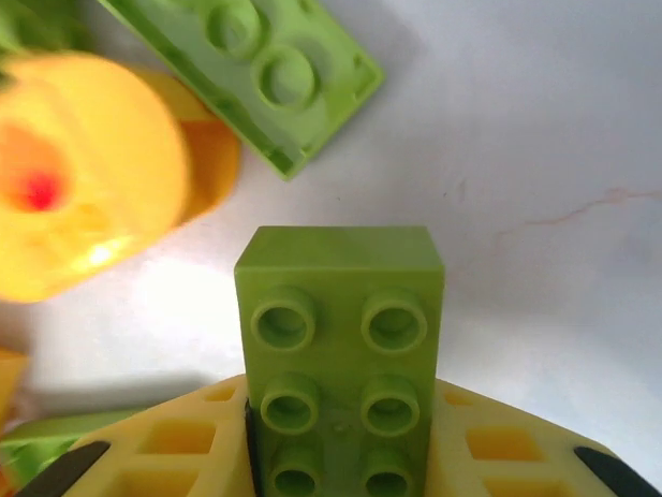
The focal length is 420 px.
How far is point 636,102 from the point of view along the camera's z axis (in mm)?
95

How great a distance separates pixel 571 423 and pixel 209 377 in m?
0.109

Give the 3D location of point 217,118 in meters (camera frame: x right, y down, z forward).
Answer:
(-0.026, -0.030, 0.097)

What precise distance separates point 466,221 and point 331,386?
0.060 meters

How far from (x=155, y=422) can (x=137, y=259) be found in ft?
0.210

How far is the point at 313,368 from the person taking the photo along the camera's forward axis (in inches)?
2.70

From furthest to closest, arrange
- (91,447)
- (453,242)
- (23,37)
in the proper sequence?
(453,242), (23,37), (91,447)

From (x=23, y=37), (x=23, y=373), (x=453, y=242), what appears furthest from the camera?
(x=23, y=373)

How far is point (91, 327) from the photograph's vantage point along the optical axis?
0.131m

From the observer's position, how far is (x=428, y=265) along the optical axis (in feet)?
0.208

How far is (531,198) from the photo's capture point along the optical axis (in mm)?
104

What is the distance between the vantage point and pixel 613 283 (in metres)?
0.108

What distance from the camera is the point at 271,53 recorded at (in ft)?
0.300

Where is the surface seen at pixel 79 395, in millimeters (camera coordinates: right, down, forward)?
(-83, 49, 139)

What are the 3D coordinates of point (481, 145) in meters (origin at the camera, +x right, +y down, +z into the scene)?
(0.037, -0.025, 0.102)

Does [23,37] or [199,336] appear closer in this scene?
[23,37]

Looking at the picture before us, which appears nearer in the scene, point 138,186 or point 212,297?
point 138,186

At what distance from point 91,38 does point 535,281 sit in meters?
0.130

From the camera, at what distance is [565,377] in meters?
0.117

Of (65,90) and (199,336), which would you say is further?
(199,336)

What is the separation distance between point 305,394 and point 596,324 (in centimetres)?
8.8

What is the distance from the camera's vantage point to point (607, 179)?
0.101m

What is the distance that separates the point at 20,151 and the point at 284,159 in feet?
0.174
